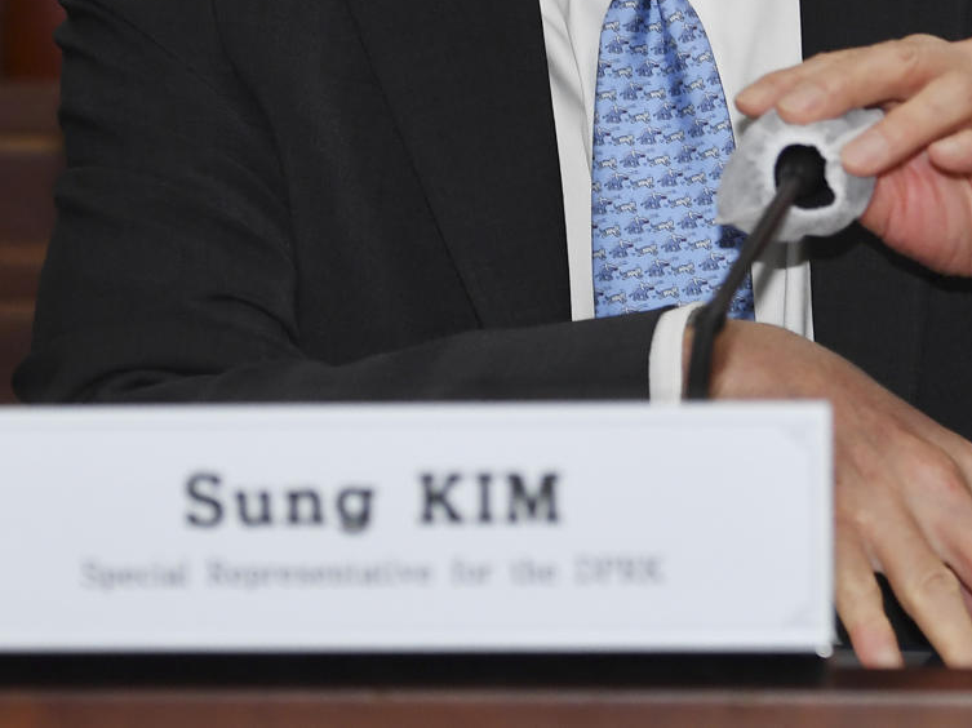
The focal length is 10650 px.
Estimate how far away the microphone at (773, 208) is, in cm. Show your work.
Opposite edges: (761, 117), (705, 399)
Actual span across the view ≈ 7.9 cm
Span in pixels = √((761 - 705)² + (399 - 117)²) = 288 px
Depth = focal length × actual span / span in pixels = 10650 × 7.9 / 288 = 292.1 cm
